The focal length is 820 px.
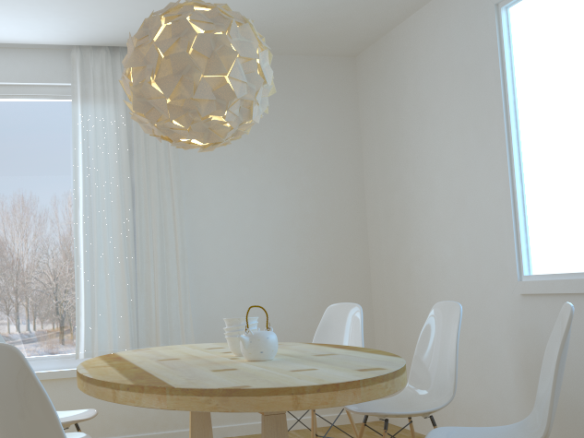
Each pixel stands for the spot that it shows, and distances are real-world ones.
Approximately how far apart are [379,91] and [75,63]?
6.96 ft

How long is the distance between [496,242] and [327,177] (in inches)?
72.2

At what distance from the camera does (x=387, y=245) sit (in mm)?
5768

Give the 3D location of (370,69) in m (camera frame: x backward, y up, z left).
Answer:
(-5.94, 1.08, -0.57)

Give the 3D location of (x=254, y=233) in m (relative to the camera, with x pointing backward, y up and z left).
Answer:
(-5.80, -0.10, 0.27)

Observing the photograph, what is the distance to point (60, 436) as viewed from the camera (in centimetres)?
205

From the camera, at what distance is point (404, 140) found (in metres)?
5.46

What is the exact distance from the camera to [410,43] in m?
5.33

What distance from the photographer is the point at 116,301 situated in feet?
17.6

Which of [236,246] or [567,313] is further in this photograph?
[236,246]

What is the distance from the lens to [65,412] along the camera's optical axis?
3849mm

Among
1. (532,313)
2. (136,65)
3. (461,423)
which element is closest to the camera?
(136,65)

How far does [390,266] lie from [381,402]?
213 cm

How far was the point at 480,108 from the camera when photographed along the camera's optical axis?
180 inches

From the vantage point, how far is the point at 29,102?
5.50 m

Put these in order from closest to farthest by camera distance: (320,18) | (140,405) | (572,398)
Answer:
(140,405) < (572,398) < (320,18)

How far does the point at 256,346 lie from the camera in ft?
10.1

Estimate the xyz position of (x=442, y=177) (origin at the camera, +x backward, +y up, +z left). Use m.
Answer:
(-4.99, 0.25, -0.91)

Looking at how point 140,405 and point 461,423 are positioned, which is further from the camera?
point 461,423

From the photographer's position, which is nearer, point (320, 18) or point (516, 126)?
point (516, 126)

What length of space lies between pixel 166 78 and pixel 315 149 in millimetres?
2953

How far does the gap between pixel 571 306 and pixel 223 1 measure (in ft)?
9.84

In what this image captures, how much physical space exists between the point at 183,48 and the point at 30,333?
117 inches
